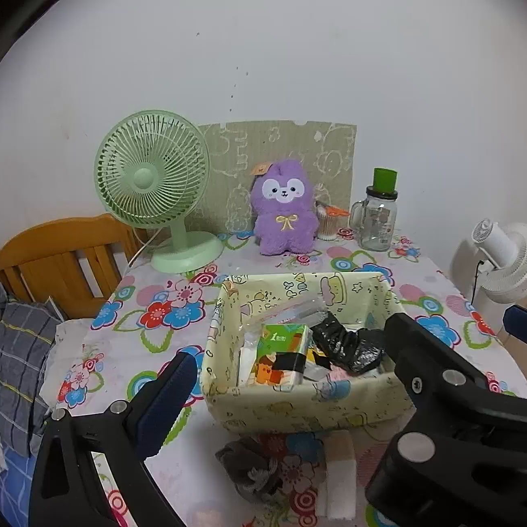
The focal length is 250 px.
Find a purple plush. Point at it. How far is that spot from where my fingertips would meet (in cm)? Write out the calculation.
Where the fingertips would meet: pixel (298, 348), depth ≈ 13.1 cm
Purple plush: pixel (284, 211), depth ≈ 49.8 cm
Ahead = object depth - fingertip depth = 49.8 - 13.1 = 36.7 cm
Right of the fingertips ≈ -2.9 cm
Down from the fingertips ≈ -18.2 cm
Total distance = sqrt(ahead^2 + right^2 + down^2) = sqrt(36.7^2 + (-2.9)^2 + (-18.2)^2) = 41.1 cm
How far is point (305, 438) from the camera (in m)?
0.221
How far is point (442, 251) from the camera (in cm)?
75.9
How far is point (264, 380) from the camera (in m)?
0.218
